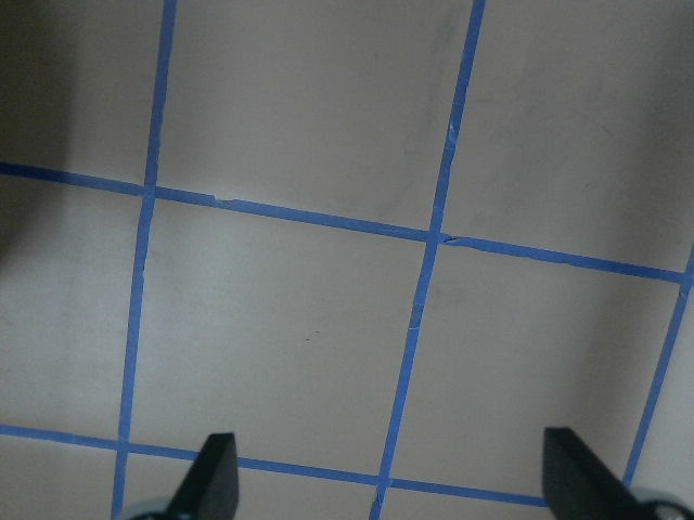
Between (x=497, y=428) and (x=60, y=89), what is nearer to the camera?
(x=60, y=89)

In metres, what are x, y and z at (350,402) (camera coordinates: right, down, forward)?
(-0.003, 0.138, 0.474)

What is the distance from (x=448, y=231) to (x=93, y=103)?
0.320 m

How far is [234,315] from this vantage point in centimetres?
45.4

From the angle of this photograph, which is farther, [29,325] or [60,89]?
[29,325]

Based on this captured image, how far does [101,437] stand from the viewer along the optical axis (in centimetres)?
47.1

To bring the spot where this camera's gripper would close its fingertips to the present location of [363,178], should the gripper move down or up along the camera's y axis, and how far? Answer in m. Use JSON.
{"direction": "up", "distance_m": 0.128}

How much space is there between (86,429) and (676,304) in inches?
22.30

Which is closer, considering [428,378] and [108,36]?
[108,36]

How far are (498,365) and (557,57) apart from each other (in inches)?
10.97

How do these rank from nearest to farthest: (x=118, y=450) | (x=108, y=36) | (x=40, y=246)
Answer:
(x=108, y=36) → (x=40, y=246) → (x=118, y=450)

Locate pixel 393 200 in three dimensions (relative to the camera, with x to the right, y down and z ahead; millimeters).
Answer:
(35, -49, 441)

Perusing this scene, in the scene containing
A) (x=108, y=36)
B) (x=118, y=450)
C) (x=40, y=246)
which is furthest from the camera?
(x=118, y=450)

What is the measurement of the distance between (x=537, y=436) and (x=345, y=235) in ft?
0.893

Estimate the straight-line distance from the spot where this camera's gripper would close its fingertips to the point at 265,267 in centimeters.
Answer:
30.5

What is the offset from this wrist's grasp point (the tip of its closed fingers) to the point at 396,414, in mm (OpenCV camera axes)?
(30, 91, 318)

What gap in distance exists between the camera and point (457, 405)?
479 millimetres

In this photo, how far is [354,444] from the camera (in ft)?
1.581

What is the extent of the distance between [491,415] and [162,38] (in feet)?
1.464

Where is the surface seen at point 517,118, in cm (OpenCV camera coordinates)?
(14.2, -11.9, 43.2)

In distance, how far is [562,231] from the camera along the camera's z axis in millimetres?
452

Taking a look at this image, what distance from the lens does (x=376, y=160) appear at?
43.4 centimetres

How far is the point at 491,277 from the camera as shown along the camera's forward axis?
1.500ft

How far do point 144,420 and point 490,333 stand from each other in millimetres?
334

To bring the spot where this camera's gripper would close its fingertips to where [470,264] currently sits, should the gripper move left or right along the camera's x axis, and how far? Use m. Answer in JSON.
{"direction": "right", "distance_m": 0.095}

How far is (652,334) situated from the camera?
474mm

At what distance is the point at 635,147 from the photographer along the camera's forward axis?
17.35 inches
